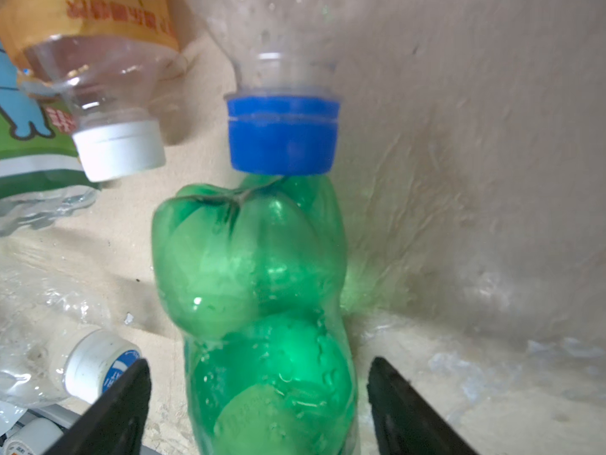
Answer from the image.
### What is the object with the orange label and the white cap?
It is a clear plastic bottle.

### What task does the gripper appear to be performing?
The gripper appears to be positioned to pick up the green plastic bottle.

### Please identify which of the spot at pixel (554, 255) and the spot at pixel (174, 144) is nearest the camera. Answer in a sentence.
Between the spot at pixel (174, 144) and the spot at pixel (554, 255), the nearer to the camera turns out to be the spot at pixel (554, 255).

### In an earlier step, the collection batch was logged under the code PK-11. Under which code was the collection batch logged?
The collection batch was logged under the code PK-11.

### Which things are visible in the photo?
Several plastic bottles, gripper fingers, and a beige surface

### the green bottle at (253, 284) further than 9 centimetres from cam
No.

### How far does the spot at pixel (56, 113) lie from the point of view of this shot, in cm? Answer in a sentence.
Along the camera's viewing axis, the spot at pixel (56, 113) is 9.5 centimetres out.

